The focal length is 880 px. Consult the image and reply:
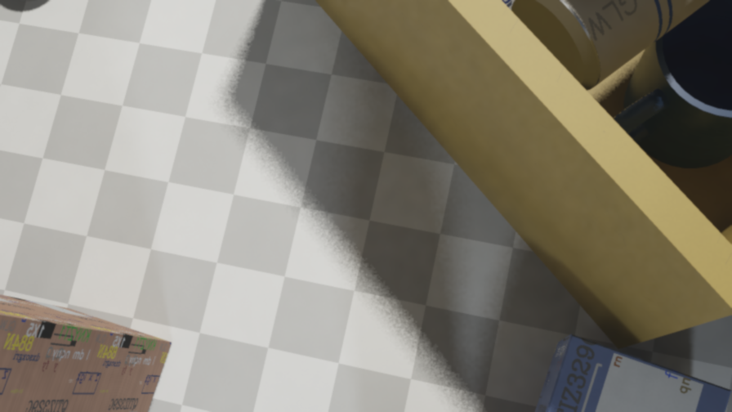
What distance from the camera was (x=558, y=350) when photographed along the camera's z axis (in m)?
0.44

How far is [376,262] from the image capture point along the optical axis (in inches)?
19.25

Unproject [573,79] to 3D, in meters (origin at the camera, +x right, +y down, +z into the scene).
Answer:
(0.063, -0.039, 0.270)

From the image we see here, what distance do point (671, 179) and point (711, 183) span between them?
0.067 feet

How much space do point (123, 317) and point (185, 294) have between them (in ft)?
0.12

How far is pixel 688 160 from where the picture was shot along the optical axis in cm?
46.0

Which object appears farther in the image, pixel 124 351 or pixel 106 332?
pixel 124 351

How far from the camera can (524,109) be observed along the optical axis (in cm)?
29.3

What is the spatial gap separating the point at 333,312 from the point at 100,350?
13.2cm

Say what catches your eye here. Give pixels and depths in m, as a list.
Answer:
- mug (700,75): 0.480 m

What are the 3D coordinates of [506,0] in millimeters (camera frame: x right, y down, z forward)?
(70, -103, 441)

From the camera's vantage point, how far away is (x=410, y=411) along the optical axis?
1.542ft

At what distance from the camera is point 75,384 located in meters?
0.39

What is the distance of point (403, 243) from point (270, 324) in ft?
0.28

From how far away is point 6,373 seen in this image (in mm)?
332

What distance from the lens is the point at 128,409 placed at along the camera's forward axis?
459mm

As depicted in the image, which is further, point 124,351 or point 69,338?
point 124,351

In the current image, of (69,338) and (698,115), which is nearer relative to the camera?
(69,338)
